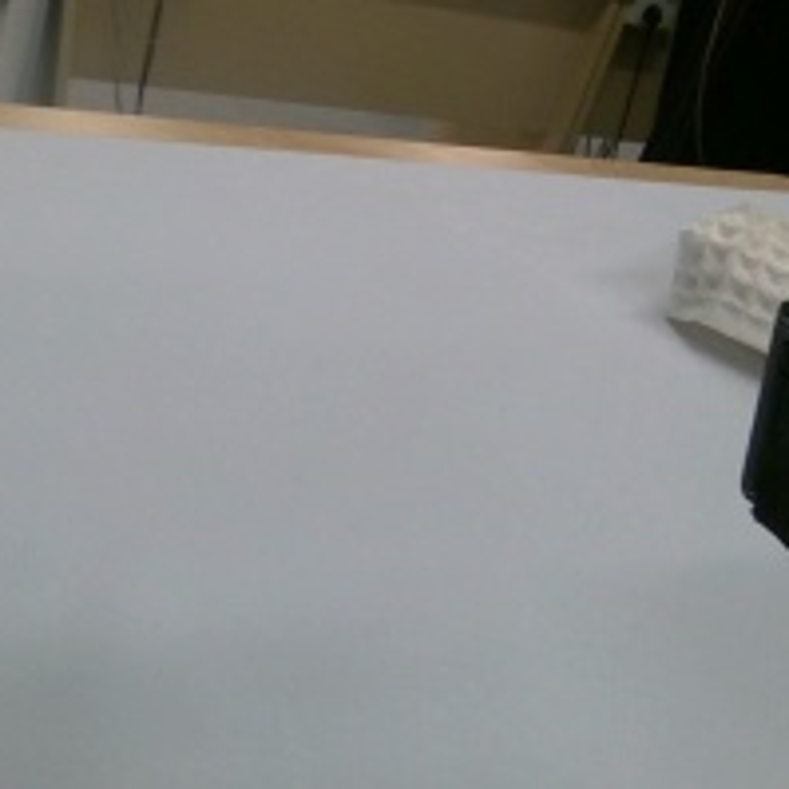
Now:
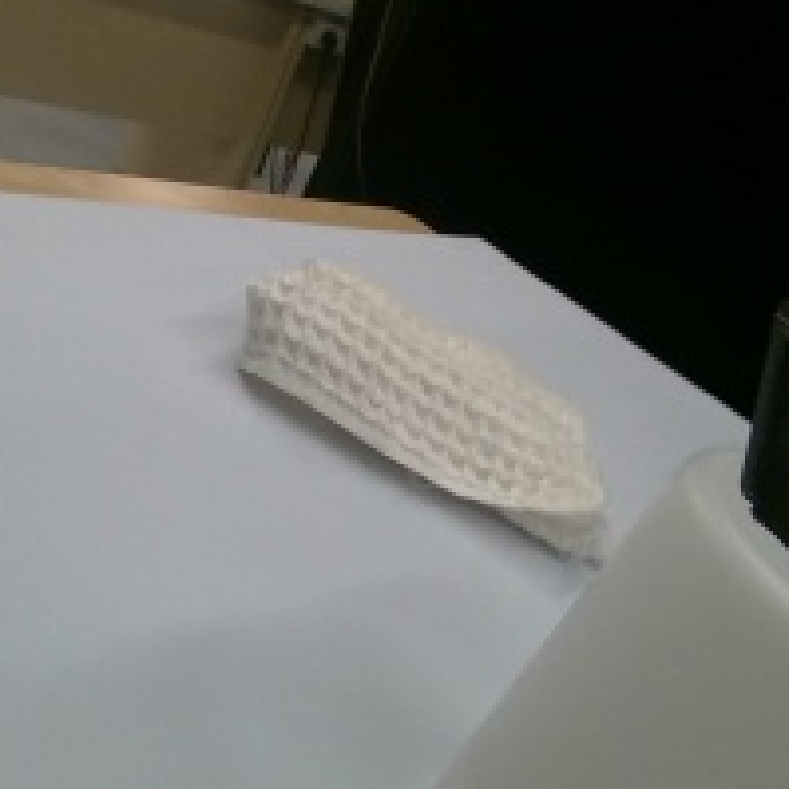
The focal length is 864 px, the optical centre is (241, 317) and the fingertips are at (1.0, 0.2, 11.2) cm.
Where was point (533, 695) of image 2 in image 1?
out of view
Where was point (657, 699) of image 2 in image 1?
out of view
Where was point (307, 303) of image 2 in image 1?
[754, 245]
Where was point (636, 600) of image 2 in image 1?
out of view
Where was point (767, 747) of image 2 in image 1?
out of view
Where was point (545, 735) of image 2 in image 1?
out of view
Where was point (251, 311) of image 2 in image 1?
[684, 256]
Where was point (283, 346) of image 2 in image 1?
[730, 292]
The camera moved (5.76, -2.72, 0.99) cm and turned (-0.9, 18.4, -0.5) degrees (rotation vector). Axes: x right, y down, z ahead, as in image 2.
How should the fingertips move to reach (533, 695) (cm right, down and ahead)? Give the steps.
Same point in image 1: out of view, so can't triangulate
Depth ≈ 18.5 cm
Right of the camera = (x - centre x) · depth / focal length = (533 - 241) · 18.5 / 864 = 6.3 cm
Down from the camera = (y - centre y) · depth / focal length = (695 - 317) · 18.5 / 864 = 8.1 cm
From the fingertips = (right, down, depth) - fingertips = (6.3, 8.1, 18.5) - (1.0, 0.2, 11.2) = (5.3, 7.9, 7.3) cm
Is that point where the fingertips would close? no
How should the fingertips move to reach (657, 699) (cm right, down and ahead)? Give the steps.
Same point in image 1: out of view, so can't triangulate
Depth ≈ 15.7 cm
Right of the camera = (x - centre x) · depth / focal length = (657 - 241) · 15.7 / 864 = 7.6 cm
Down from the camera = (y - centre y) · depth / focal length = (699 - 317) · 15.7 / 864 = 6.9 cm
From the fingertips = (right, down, depth) - fingertips = (7.6, 6.9, 15.7) - (1.0, 0.2, 11.2) = (6.6, 6.7, 4.5) cm
Is that point where the fingertips would close? no
